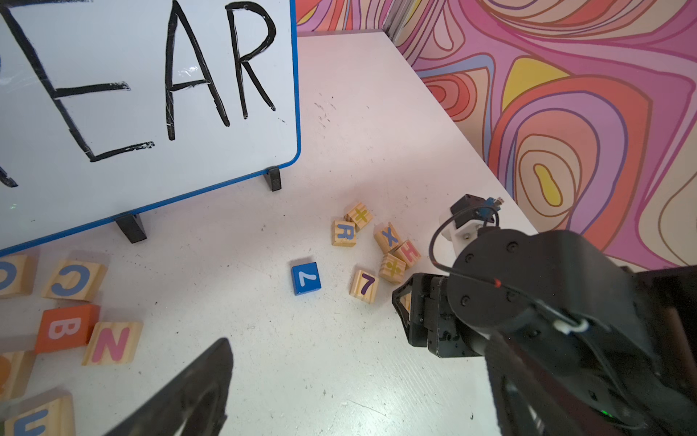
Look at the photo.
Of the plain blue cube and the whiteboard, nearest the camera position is the whiteboard.
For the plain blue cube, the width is 0.03 meters.
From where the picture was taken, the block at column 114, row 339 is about 0.21 meters away.
